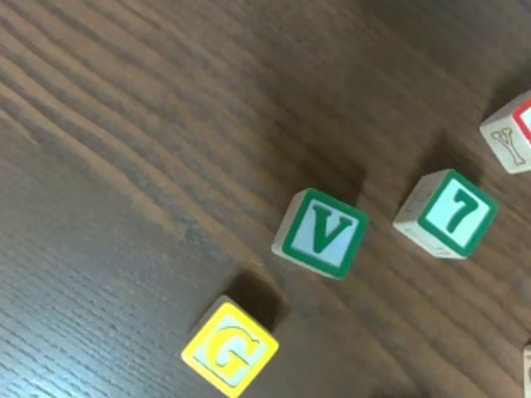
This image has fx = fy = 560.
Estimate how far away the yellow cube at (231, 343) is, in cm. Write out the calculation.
True span ~ 3.0 cm
Edge pixels: (203, 378), (251, 320)
Apparent span = sqrt((251 - 203)**2 + (378 - 320)**2) = 75 px
Distance from the camera = focal length * true span / apparent span = 560 * 3.0 / 75 = 22.4 cm
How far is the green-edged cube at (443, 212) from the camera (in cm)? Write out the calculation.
True span ~ 3.7 cm
Edge pixels: (414, 191), (480, 240)
Apparent span = sqrt((480 - 414)**2 + (240 - 191)**2) = 82 px
Distance from the camera = focal length * true span / apparent span = 560 * 3.7 / 82 = 25.3 cm
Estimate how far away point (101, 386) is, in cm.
24.9
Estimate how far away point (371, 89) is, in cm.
27.0
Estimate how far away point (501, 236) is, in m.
0.281
